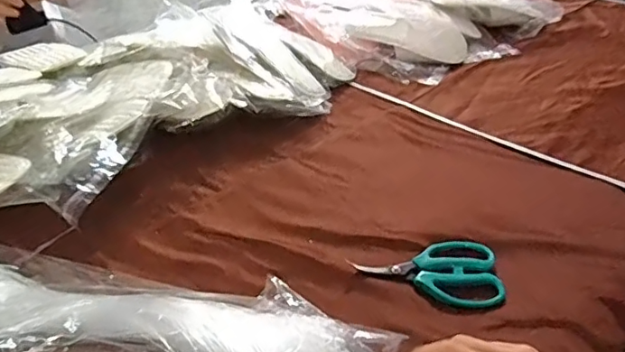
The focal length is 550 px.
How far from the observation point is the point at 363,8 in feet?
3.322

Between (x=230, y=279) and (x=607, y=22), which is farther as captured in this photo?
(x=607, y=22)

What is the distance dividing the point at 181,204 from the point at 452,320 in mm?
334

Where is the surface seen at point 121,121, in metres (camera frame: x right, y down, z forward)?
(-0.225, -0.064, 0.645)

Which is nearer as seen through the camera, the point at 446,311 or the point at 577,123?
the point at 446,311

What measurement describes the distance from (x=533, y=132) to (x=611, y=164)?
11.1cm

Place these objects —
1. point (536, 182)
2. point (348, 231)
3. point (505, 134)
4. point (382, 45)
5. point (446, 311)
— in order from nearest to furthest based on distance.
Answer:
point (446, 311)
point (348, 231)
point (536, 182)
point (505, 134)
point (382, 45)

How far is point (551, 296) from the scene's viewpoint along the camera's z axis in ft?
1.755

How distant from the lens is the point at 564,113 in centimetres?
81.9

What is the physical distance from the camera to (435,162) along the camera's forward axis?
0.730 metres

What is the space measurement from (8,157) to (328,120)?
16.54 inches

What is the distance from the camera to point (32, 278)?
0.536 m

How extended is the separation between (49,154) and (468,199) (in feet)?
1.605

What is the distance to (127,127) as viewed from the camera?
639mm

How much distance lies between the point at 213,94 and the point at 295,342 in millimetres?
417

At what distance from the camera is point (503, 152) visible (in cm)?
73.8

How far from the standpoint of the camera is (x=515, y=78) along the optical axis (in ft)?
2.995

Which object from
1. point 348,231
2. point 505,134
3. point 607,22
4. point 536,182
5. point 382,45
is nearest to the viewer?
point 348,231

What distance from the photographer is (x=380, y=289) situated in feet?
1.758

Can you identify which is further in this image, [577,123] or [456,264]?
[577,123]

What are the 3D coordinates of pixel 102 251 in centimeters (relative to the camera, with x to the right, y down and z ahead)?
(-22.3, 8.0, 58.3)

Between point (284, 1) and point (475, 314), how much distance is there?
28.72 inches

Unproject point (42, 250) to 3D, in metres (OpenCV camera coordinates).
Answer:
(-0.288, 0.080, 0.584)
